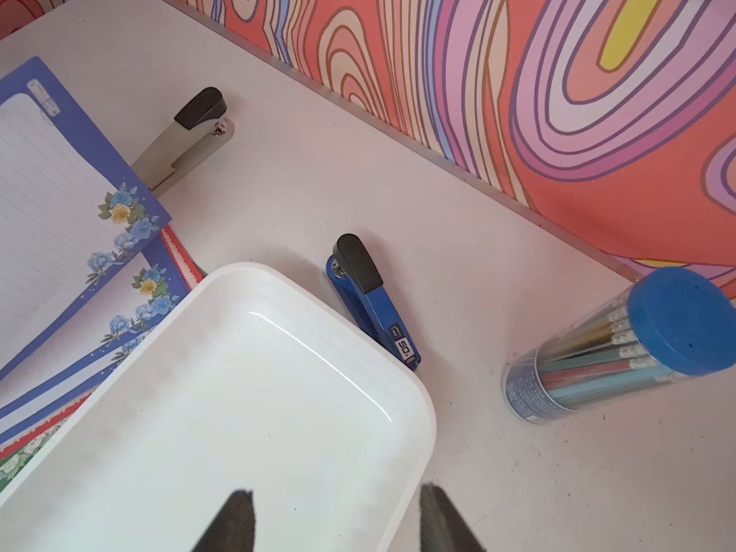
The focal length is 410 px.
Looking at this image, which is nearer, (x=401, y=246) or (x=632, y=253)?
(x=401, y=246)

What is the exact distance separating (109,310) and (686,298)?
0.500m

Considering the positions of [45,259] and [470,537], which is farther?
[45,259]

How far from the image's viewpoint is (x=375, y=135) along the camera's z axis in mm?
587

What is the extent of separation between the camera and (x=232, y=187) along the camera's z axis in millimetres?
506

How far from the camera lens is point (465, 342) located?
0.472 m

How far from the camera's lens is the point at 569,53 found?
0.455 metres

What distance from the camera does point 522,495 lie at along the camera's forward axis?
1.341 ft

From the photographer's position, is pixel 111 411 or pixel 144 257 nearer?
pixel 111 411

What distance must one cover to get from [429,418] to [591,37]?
0.394m

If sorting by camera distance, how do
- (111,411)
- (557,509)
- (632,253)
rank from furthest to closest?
(632,253) → (557,509) → (111,411)

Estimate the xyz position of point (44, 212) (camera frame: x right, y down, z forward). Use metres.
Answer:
(-0.243, -0.044, 0.288)

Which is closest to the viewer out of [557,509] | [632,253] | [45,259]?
[45,259]

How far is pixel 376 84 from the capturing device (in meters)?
0.600

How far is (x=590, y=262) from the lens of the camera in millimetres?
555

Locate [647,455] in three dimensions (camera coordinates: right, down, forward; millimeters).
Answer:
(296, 179, 454)

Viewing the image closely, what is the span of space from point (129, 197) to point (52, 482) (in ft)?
0.729

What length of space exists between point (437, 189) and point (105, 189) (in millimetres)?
399

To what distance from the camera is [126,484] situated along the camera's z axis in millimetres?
348

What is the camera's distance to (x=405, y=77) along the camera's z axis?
57.0 centimetres

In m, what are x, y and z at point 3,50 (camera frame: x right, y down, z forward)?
(-0.512, -0.296, 0.537)

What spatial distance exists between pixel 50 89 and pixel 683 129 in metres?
0.574

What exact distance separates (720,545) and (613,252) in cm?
32.6
